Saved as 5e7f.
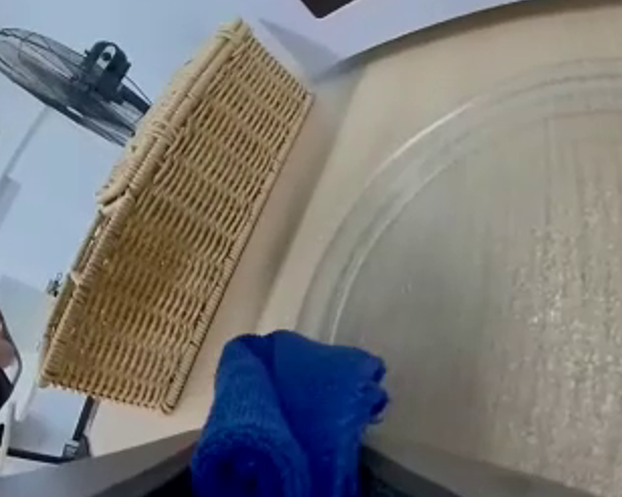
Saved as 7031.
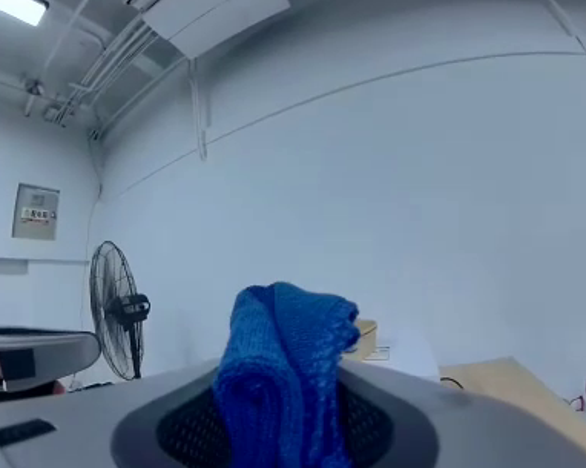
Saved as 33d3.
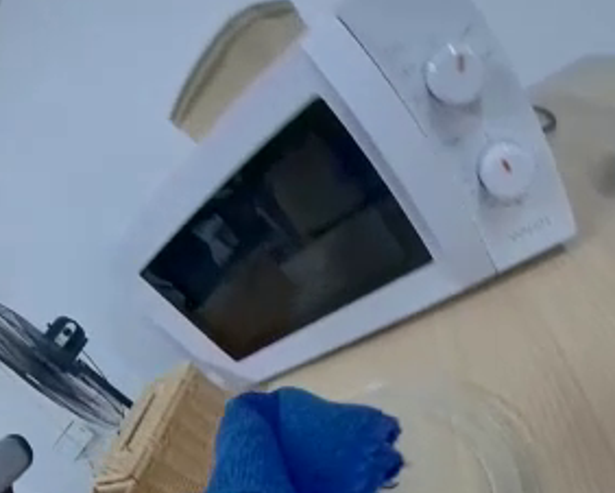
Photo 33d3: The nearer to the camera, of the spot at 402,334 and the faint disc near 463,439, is the faint disc near 463,439.
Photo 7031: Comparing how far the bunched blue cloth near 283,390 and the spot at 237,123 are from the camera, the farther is the spot at 237,123.
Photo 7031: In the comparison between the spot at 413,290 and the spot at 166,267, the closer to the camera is the spot at 413,290.
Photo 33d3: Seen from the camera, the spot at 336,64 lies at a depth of 0.24m.
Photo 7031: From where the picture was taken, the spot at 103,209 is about 2.47m away.
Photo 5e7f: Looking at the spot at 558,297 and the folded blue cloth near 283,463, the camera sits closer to the folded blue cloth near 283,463.
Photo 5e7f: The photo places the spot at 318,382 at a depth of 0.09m.
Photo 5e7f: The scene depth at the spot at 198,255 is 0.20m.
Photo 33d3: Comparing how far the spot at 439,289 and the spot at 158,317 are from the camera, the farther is the spot at 158,317.
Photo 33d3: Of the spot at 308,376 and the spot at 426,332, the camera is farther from the spot at 308,376.
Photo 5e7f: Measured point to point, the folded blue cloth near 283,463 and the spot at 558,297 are 0.10m apart.
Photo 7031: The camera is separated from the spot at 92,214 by 2.55m.
